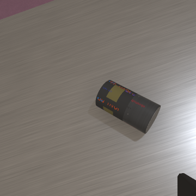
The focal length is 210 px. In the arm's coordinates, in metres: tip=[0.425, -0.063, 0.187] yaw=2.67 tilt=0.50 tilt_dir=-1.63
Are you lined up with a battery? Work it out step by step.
Battery: pixel (127, 105)
Going straight down, the gripper lands at: (108, 192)
Offset right in the picture ≈ 0.028 m
Offset up in the picture ≈ 0.077 m
Picture right, in the arm's axes = (cos(yaw), sin(yaw)) = (cos(2.67), sin(2.67)) = (-0.891, 0.454)
Picture up, in the arm's axes = (-sin(yaw), cos(yaw)) = (-0.454, -0.891)
Move = offset right × picture right + offset up × picture up = 0.028 × (-0.891, 0.454) + 0.077 × (-0.454, -0.891) = (-0.060, -0.056) m
New position = tip + move = (0.425, -0.063) + (-0.060, -0.056) = (0.365, -0.119) m
Distance to move = √((-0.060)² + (-0.056)²) = 0.082 m
Lined up (within 0.02 m)? 0.082 ≥ 0.02, so no
